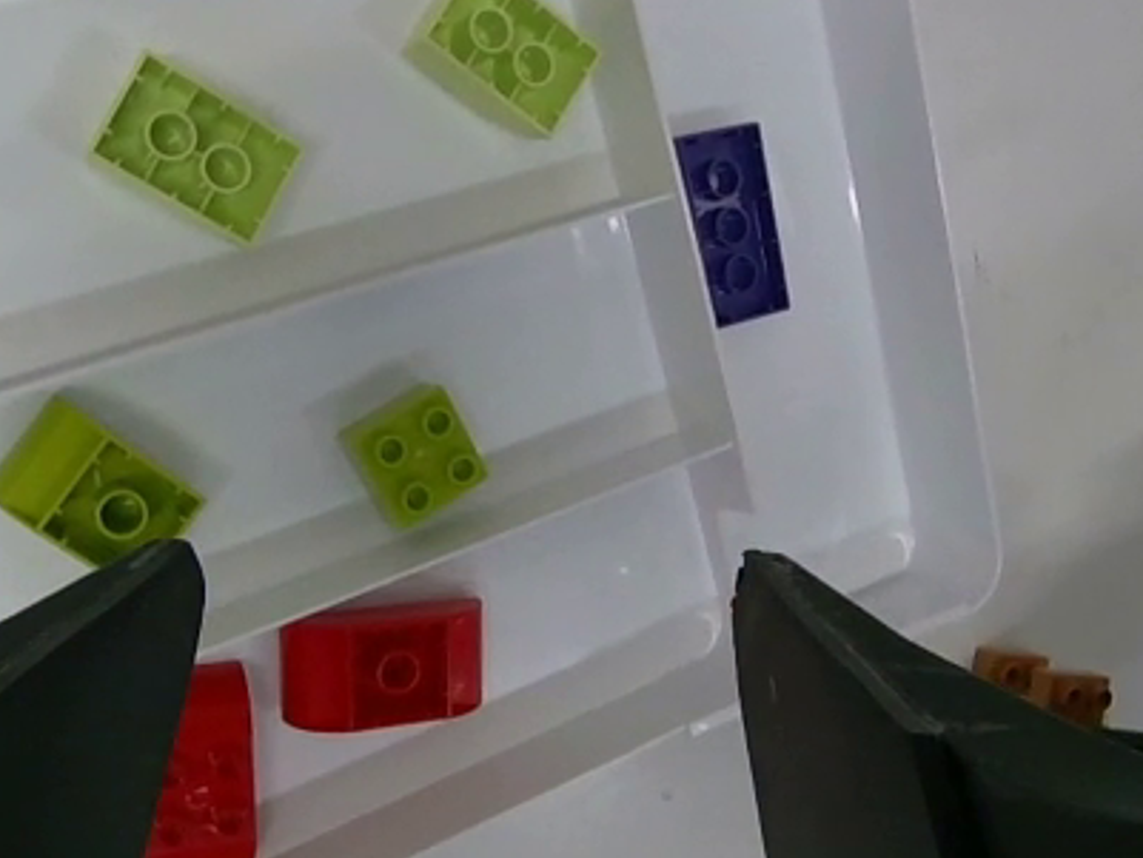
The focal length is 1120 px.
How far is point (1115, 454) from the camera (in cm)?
46.9
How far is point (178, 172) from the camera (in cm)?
29.3
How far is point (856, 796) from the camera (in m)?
0.095
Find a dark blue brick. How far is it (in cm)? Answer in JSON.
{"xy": [722, 163], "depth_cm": 37.0}
